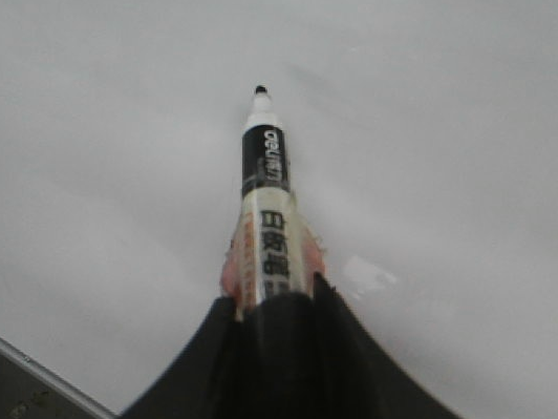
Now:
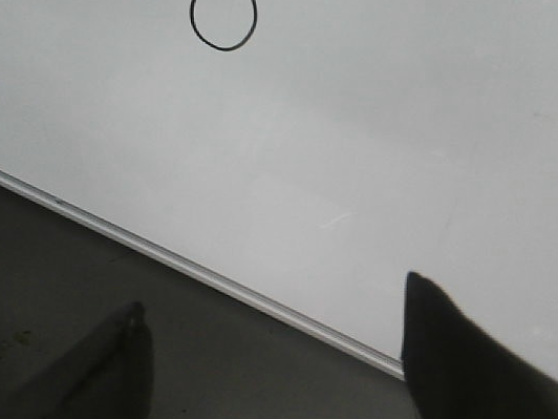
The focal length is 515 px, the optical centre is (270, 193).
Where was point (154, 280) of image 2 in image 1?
hidden
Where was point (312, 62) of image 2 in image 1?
[354, 274]
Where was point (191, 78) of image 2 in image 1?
[183, 257]
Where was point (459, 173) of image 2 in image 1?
out of view
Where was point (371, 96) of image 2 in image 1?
[448, 337]
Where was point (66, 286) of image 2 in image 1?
hidden
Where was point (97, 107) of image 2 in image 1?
[67, 267]
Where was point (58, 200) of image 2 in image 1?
[30, 355]
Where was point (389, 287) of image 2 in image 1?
out of view
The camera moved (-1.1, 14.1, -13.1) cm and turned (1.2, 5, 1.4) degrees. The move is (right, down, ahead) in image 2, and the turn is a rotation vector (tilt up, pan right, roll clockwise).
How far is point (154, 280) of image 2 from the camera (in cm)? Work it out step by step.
In image 1: hidden, so can't triangulate
Depth ≈ 124.3 cm
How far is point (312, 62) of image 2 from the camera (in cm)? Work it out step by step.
In image 1: (354, 274)
Lens distortion: small
Corrected for the turn = (354, 274) rotated by (-1.2, -5, -1.4) degrees = (311, 283)
Shift in y = 283 − 62 = 221 px
Pixels from centre = 283 − 193 = 90 px
Depth = (focal length × move down − pixels from centre × move ahead) ÷ shift = (515 × 14.1 − 90 × (-13.1)) ÷ 221 = (7261.5 − (-1179)) ÷ 221 = 8440.5 ÷ 221 = 38.2 cm
